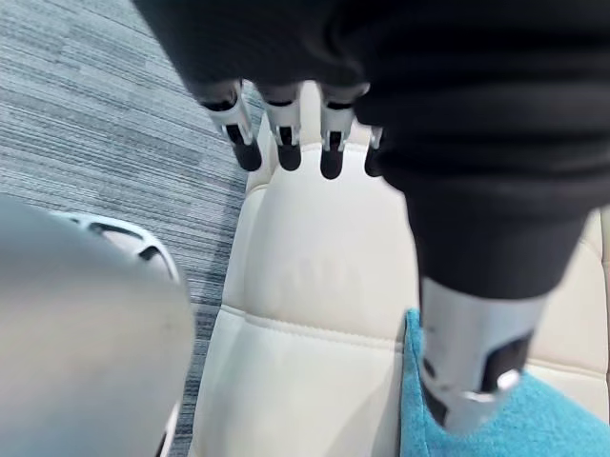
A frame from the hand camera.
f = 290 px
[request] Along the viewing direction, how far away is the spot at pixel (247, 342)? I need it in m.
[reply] The camera is 0.260 meters from the spot at pixel (247, 342).
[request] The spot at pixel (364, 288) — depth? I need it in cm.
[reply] Roughly 23.2 centimeters from the viewpoint.
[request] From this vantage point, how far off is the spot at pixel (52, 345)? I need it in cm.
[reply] I'd estimate 7.8 centimeters.
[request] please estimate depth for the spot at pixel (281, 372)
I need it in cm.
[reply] Estimated at 22.4 centimeters.
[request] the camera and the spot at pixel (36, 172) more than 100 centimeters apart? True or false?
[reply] False.
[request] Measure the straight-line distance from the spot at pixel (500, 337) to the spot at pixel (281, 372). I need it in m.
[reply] 0.194 meters
